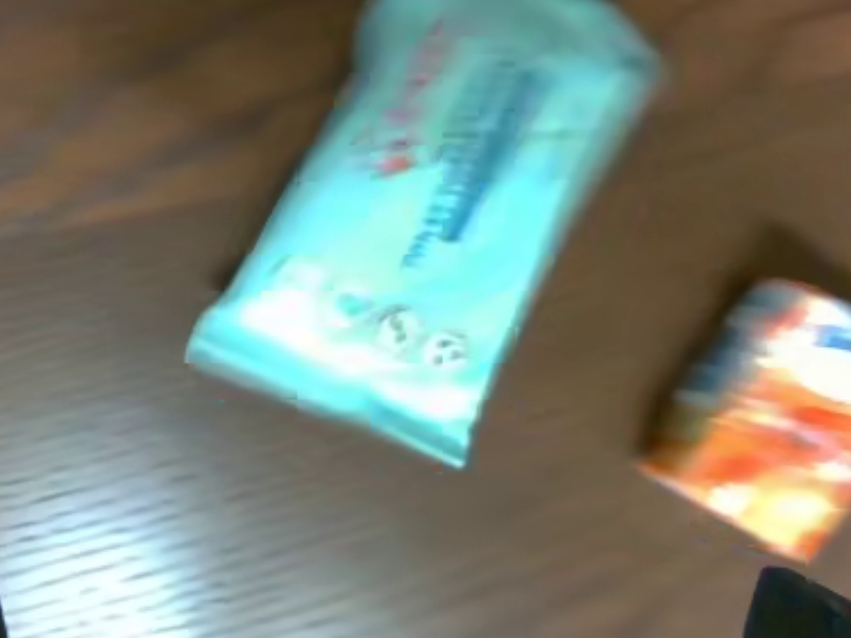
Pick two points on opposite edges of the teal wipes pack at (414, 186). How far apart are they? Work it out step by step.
Physical size: about 7.0 cm
Edges: (320, 140), (552, 255)
Apparent size = sqrt((552 - 320)^2 + (255 - 140)^2) = 259 px
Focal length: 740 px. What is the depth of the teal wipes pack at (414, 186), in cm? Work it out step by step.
Depth = focal length * physical size / apparent size = 740 * 7.0 / 259 = 20.0 cm
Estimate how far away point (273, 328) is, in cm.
20.0
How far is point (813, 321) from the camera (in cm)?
21.7
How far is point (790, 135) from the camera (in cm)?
23.4
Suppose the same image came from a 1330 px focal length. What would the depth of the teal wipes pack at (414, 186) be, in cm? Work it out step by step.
Depth = focal length * physical size / apparent size = 1330 * 7.0 / 259 = 35.9 cm
